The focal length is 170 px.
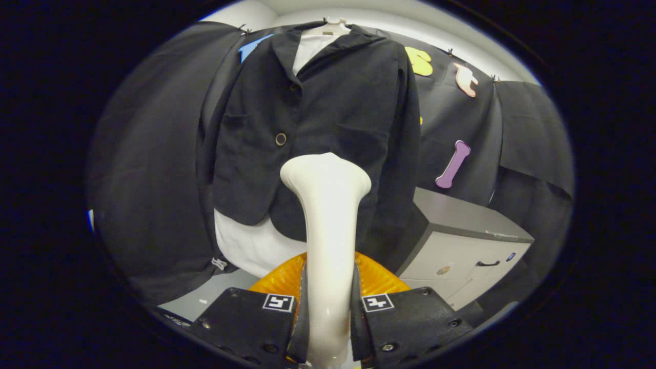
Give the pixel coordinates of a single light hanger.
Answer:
(331, 25)

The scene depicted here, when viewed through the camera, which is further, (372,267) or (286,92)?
(286,92)

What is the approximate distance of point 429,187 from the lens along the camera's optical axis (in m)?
0.730

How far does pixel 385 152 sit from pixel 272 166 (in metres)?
0.206

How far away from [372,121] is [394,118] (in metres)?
0.058

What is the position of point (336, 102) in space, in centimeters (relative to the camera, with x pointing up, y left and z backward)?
(17.4, -0.7, -26.4)

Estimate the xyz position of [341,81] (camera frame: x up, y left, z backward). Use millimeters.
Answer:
(231, -17, -254)

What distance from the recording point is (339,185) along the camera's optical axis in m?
0.139

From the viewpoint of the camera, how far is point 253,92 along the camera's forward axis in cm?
26.6

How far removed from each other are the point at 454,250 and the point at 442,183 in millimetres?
593

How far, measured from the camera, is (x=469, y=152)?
644mm

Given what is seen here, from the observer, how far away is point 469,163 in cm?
65.9

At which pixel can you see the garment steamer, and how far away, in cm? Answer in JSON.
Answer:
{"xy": [328, 215], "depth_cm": 12.4}

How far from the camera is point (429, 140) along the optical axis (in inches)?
25.78

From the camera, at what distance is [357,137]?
10.76 inches

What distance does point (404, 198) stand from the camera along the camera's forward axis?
291 mm

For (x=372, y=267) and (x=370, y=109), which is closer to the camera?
(x=372, y=267)

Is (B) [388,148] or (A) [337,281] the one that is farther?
(B) [388,148]

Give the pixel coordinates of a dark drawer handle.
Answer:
[483,264]

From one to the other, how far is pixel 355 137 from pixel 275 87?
0.665 feet
